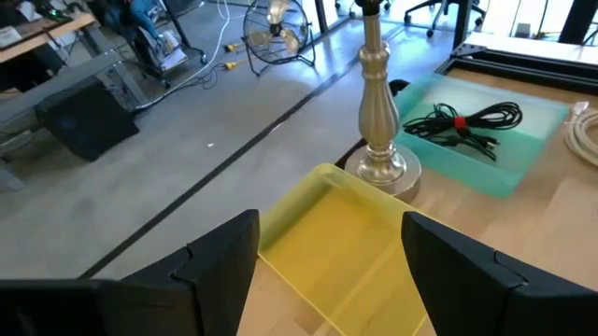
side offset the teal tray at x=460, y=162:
23.7 centimetres right
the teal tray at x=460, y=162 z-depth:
47.2 centimetres
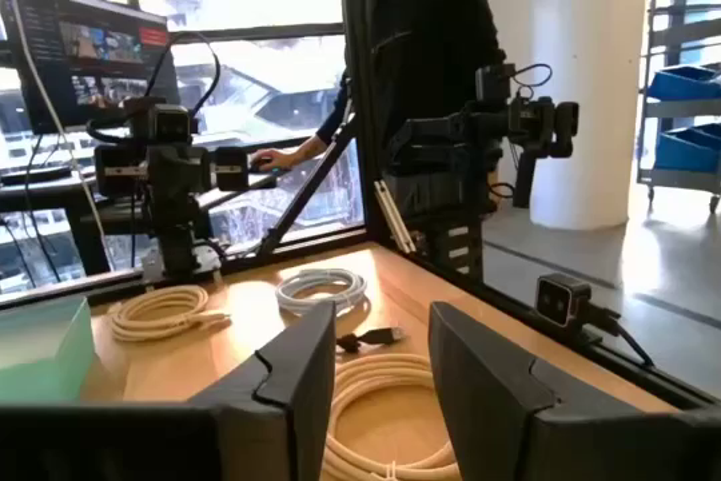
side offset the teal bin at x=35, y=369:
28.3 centimetres left
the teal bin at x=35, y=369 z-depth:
38.1 centimetres
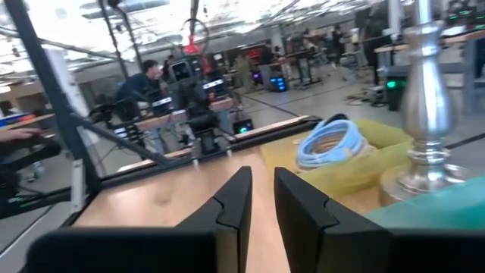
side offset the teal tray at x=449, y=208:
22.8 centimetres right
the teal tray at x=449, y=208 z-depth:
28.1 centimetres
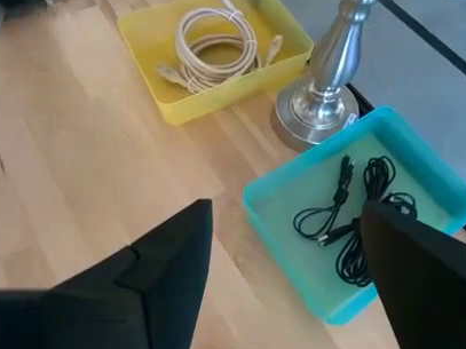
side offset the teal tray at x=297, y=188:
4.6 centimetres right
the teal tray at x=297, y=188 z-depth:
52.2 centimetres
